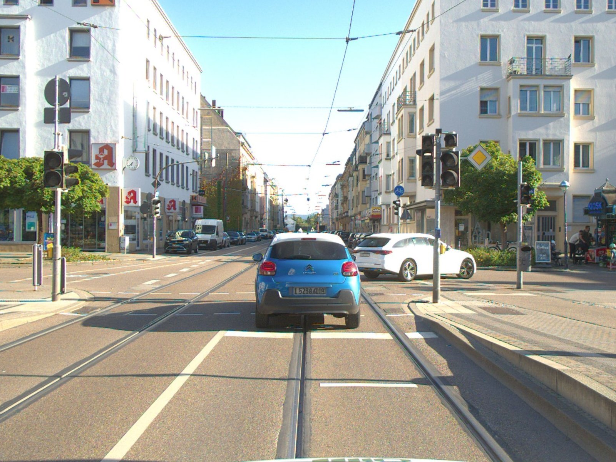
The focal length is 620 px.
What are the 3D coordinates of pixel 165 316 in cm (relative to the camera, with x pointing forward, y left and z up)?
(1148, 261, -149)

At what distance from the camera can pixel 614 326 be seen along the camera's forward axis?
376 inches

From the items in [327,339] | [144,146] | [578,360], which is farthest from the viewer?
[144,146]

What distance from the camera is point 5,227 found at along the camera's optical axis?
3964cm

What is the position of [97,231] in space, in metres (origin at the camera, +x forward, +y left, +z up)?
(48.01, 16.08, -0.07)

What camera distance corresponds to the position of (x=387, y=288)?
55.8ft

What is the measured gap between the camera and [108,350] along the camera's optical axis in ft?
27.1

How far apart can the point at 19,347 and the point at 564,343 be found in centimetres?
700

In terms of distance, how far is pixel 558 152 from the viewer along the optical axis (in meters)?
38.6

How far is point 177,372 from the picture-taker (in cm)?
682

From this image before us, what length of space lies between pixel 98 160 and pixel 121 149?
146cm

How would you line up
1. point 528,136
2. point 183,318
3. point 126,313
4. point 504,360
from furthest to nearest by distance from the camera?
1. point 528,136
2. point 126,313
3. point 183,318
4. point 504,360

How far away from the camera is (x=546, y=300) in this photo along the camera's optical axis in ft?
46.9

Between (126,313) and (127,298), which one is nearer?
(126,313)

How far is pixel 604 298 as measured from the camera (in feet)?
48.7

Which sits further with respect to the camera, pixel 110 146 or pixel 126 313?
pixel 110 146

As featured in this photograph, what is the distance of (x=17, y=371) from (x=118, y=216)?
110ft

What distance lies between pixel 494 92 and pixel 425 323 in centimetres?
3193

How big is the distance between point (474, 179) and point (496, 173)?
3.66ft

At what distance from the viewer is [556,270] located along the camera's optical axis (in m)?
27.2

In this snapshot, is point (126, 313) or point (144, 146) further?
point (144, 146)

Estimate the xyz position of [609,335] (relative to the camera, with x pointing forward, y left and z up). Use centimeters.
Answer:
(838, -413, -136)

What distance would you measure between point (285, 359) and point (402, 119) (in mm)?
43422
